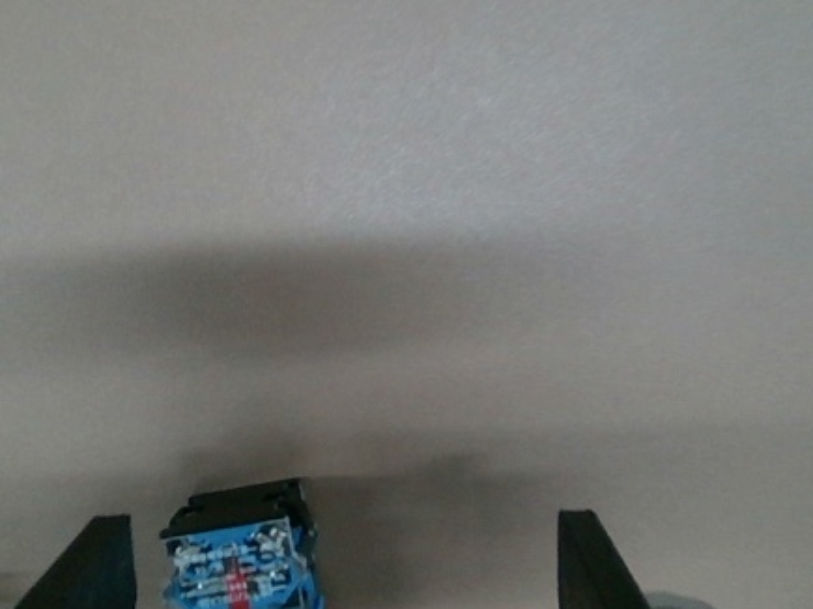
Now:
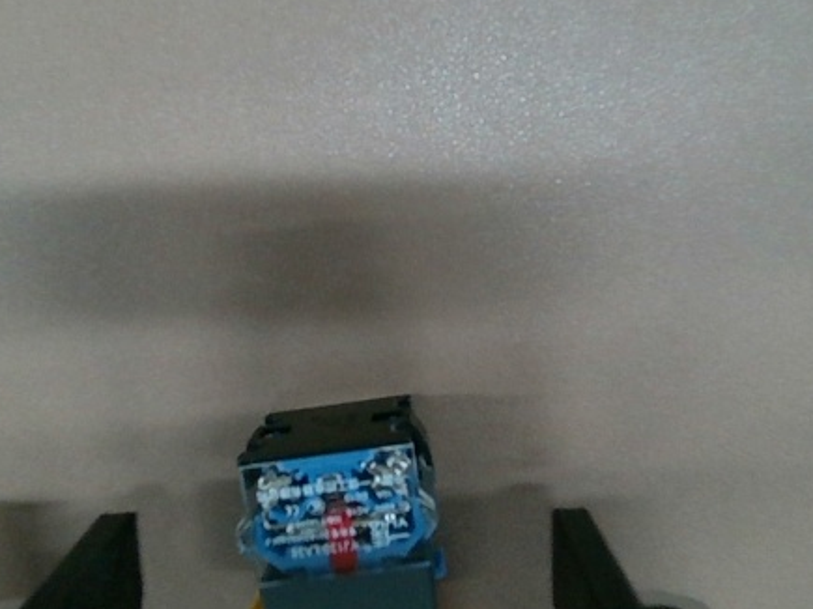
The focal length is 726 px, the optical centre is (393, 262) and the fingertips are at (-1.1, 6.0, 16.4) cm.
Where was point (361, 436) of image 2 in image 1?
[253, 513]
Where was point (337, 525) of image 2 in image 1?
[234, 581]
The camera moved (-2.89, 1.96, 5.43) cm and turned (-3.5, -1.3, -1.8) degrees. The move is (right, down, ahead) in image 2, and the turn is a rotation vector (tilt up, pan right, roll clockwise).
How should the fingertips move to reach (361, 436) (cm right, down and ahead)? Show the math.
Same point in image 1: (253, 513)
Lens distortion: small
With the camera's turn undone = (253, 513) rotated by (3.5, 1.3, 1.8) degrees = (266, 459)
Parallax in x = 266 - 361 = -95 px
Pixels from centre = 266 - 393 = -127 px
Depth = (focal length · move right - pixels from centre · move ahead) / parallax = (726 · (-2.89) - (-127) · 5.43) / (-95) = (-2098.14 - (-689.61)) / (-95) = -1408.53 / (-95) = 14.8 cm
Right of the camera = (x - centre x) · depth / focal length = (361 - 393) · 14.8 / 726 = -0.7 cm
Down from the camera = (y - centre y) · depth / focal length = (436 - 262) · 14.8 / 726 = 3.5 cm
Offset = (right, down, depth) - fingertips = (-0.7, 3.5, 14.8) - (-1.1, 6.0, 16.4) = (0.4, -2.5, -1.6) cm
Is that point where the fingertips would close? no
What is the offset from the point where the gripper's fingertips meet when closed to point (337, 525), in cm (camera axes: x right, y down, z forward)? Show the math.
Same point in image 1: (234, 581)
Lens distortion: small
With the camera's turn undone = (234, 581) rotated by (3.5, 1.3, 1.8) degrees = (246, 523)
Parallax in x = 246 - 337 = -91 px
Pixels from centre = 246 - 393 = -147 px
Depth = (focal length · move right - pixels from centre · move ahead) / parallax = (726 · (-2.89) - (-147) · 5.43) / (-91) = (-2098.14 - (-798.21)) / (-91) = -1299.93 / (-91) = 14.3 cm
Right of the camera = (x - centre x) · depth / focal length = (337 - 393) · 14.3 / 726 = -1.1 cm
Down from the camera = (y - centre y) · depth / focal length = (525 - 262) · 14.3 / 726 = 5.2 cm
Offset = (right, down, depth) - fingertips = (-1.1, 5.2, 14.3) - (-1.1, 6.0, 16.4) = (0.0, -0.8, -2.1) cm
Is that point where the fingertips would close? yes
